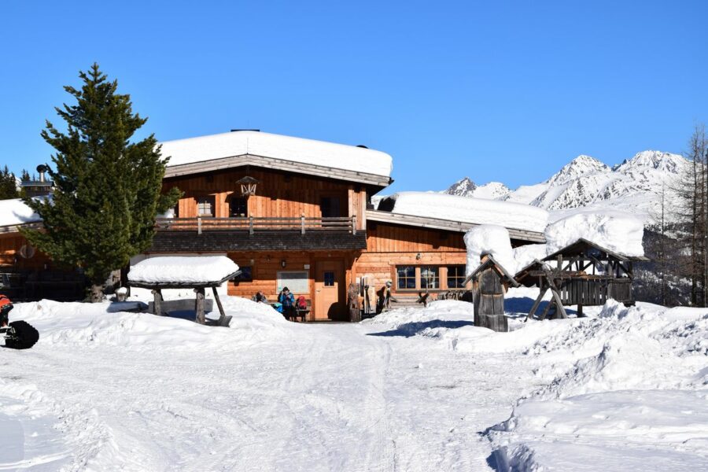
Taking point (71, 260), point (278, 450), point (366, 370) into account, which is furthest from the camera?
point (71, 260)

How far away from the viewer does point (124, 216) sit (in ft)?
80.0

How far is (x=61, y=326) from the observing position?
65.6 ft

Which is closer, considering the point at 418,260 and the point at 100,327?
the point at 100,327

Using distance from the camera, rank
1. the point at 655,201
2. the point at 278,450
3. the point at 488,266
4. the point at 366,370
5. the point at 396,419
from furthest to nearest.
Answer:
1. the point at 655,201
2. the point at 488,266
3. the point at 366,370
4. the point at 396,419
5. the point at 278,450

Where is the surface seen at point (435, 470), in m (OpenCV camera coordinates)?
(0.79, 2.28, 7.21)

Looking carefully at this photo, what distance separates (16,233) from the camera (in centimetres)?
2897

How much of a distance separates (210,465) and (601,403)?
468 centimetres

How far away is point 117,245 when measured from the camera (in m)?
24.1

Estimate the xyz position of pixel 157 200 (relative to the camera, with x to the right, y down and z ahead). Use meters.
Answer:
(-7.15, -1.28, 27.00)

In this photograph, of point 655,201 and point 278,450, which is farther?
point 655,201

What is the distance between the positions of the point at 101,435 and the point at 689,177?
32.6 metres

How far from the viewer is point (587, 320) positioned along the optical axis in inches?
668

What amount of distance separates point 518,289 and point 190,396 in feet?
62.4

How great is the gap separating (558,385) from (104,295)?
66.0ft

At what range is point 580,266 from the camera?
2367 cm

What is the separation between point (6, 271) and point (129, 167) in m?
8.09

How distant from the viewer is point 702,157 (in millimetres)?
33656

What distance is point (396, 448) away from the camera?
26.5 feet

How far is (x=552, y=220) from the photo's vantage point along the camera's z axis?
3403 cm

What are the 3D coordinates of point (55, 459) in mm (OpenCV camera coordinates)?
(-2980, 2226, 7398)

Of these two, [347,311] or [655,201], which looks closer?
[347,311]

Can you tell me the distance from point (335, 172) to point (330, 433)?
835 inches
